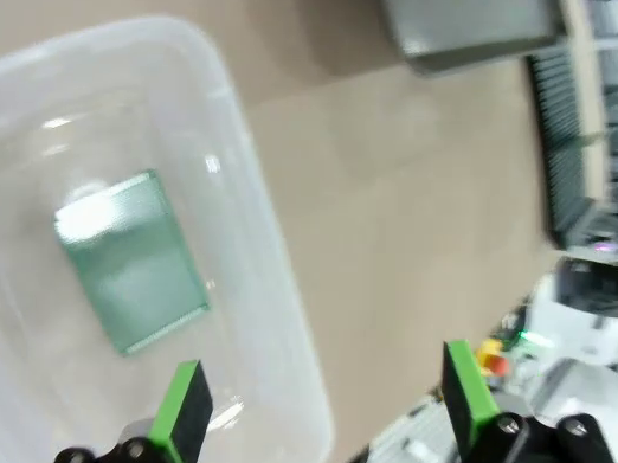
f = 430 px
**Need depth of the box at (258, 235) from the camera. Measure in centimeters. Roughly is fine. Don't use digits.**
Twenty-five centimetres.

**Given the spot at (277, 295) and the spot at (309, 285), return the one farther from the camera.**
The spot at (309, 285).

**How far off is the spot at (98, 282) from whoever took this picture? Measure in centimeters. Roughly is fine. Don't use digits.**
Twenty-nine centimetres.

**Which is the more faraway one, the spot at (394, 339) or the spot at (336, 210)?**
The spot at (394, 339).

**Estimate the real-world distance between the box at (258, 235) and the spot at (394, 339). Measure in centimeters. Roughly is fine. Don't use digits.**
Thirty centimetres.

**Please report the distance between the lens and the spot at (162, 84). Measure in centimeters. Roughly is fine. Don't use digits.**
Twenty-five centimetres.

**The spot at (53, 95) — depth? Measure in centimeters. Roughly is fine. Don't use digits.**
Twenty-three centimetres.

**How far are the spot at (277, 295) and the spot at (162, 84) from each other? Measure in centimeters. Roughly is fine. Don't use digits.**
Fifteen centimetres.

